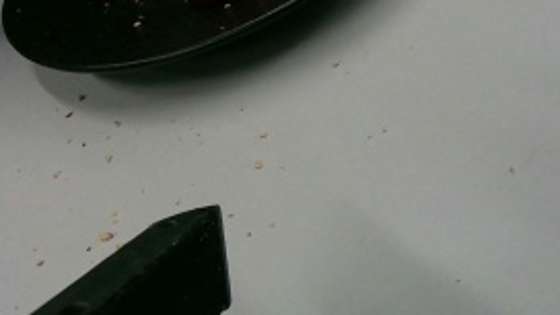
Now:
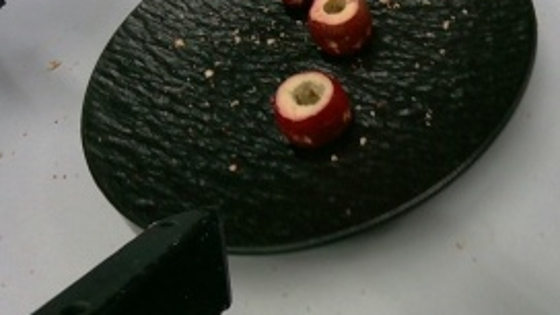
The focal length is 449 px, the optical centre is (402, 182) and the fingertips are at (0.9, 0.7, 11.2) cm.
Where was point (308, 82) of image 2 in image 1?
out of view
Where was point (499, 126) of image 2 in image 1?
out of view
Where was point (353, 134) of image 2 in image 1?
out of view
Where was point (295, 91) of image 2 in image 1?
out of view
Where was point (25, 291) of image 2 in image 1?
out of view
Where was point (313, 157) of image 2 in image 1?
[209, 7]
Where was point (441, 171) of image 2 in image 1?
out of view
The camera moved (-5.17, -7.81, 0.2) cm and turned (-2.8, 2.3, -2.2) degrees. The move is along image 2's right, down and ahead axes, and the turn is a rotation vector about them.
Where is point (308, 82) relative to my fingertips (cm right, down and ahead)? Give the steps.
Match in image 1: out of view, so can't triangulate
Estimated depth ≈ 18.2 cm
Right of the camera = (x - centre x) · depth / focal length = (308 - 402) · 18.2 / 449 = -3.8 cm
Down from the camera = (y - centre y) · depth / focal length = (82 - 182) · 18.2 / 449 = -4.1 cm
From the fingertips = (right, down, depth) - fingertips = (-3.8, -4.1, 18.2) - (0.9, 0.7, 11.2) = (-4.7, -4.8, 7.0) cm
Between the fingers? no
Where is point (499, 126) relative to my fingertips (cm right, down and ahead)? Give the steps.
Match in image 1: out of view, so can't triangulate
Estimated depth ≈ 16.3 cm
Right of the camera = (x - centre x) · depth / focal length = (499 - 402) · 16.3 / 449 = 3.5 cm
Down from the camera = (y - centre y) · depth / focal length = (126 - 182) · 16.3 / 449 = -2.0 cm
From the fingertips = (right, down, depth) - fingertips = (3.5, -2.0, 16.3) - (0.9, 0.7, 11.2) = (2.6, -2.7, 5.1) cm
Between the fingers? no
